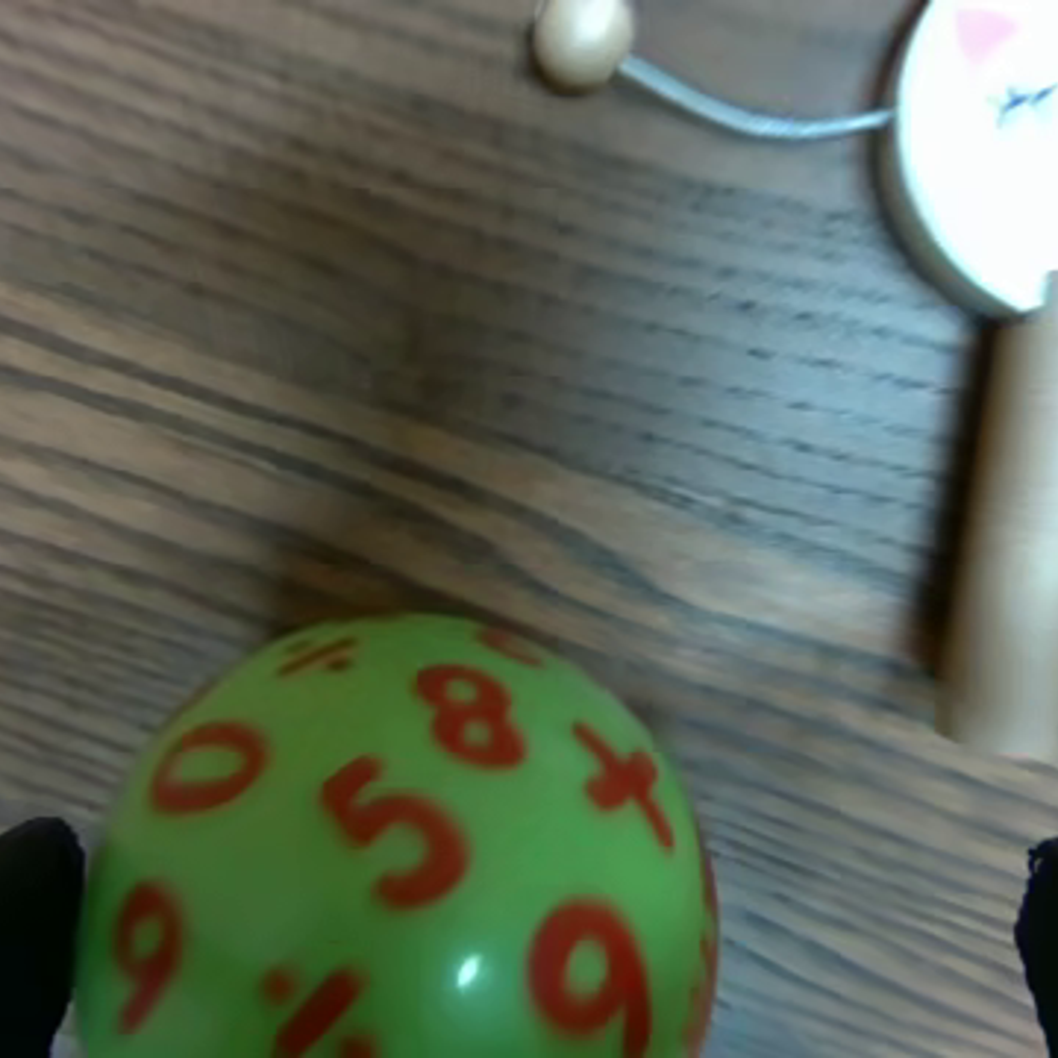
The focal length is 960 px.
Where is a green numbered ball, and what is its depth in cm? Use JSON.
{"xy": [404, 880], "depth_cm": 7.4}
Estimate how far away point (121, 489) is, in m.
0.130
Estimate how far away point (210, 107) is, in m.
0.122
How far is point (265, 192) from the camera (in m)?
0.123
